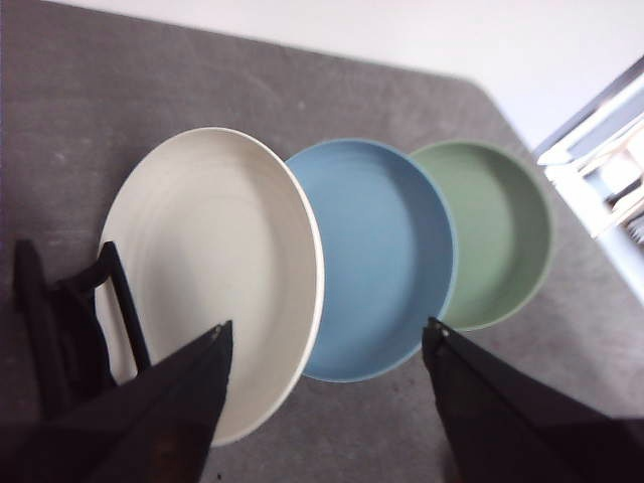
Query: if the gripper shifts left, is it moving toward the blue plate at pixel (x=377, y=251)? Write 1 for yes and 0 for no.
Result: 0
Query: Moving the yellow plate at pixel (x=212, y=268) horizontally to reach the blue plate at pixel (x=377, y=251): right or left?
Result: Right
